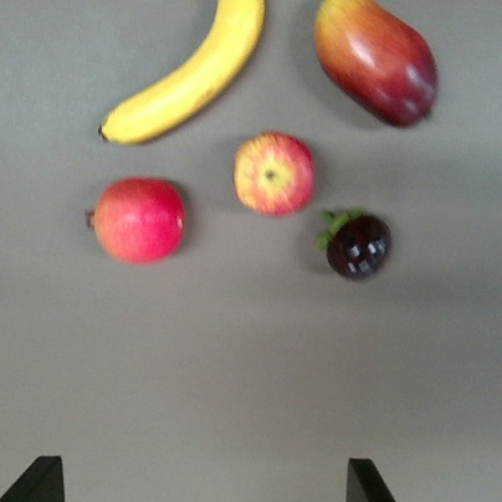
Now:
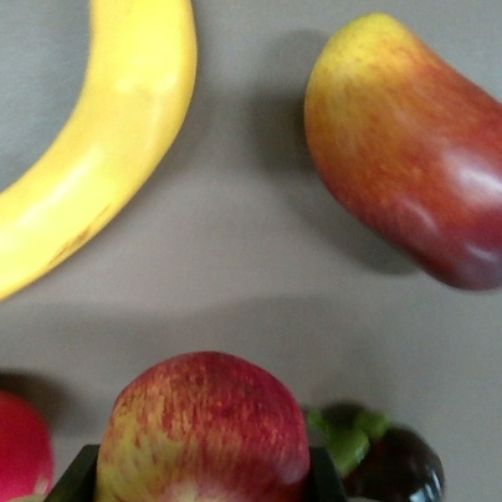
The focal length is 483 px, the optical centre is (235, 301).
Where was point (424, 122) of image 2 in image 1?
[362, 31]
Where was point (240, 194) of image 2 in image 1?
[283, 82]
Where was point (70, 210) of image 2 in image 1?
[204, 78]
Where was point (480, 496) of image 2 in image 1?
[428, 281]
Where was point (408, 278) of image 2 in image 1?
[372, 130]
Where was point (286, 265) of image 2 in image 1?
[307, 121]
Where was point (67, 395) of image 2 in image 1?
[190, 193]
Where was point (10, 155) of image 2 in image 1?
[174, 61]
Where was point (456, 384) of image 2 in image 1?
[407, 200]
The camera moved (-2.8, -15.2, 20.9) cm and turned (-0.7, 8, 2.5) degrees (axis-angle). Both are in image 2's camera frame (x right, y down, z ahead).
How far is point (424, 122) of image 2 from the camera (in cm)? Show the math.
Match in image 1: (362, 31)
Lens distortion: small
Corrected for the turn = (362, 31) rotated by (0.7, -8, -2.5) degrees = (281, 26)
Parallax in x = 281 − 424 = -143 px
Pixels from centre = 281 − 235 = 46 px
Depth = (focal length × move right − pixels from centre × move ahead) / parallax = (483 × (-2.8) − 46 × 20.9) / (-143) = (-1352.4 − 961.4) / (-143) = -2313.8 / (-143) = 16.2 cm
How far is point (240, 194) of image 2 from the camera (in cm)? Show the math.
Match in image 1: (283, 82)
Lens distortion: small
Corrected for the turn = (283, 82) rotated by (0.7, -8, -2.5) degrees = (206, 75)
Parallax in y = 75 − 194 = -119 px
Pixels from centre = 75 − 301 = -226 px
Depth = (focal length × move down − pixels from centre × move ahead) / parallax = (483 × (-15.2) − (-226) × 20.9) / (-119) = (-7341.6 − (-4723.4)) / (-119) = -2618.2 / (-119) = 22.0 cm
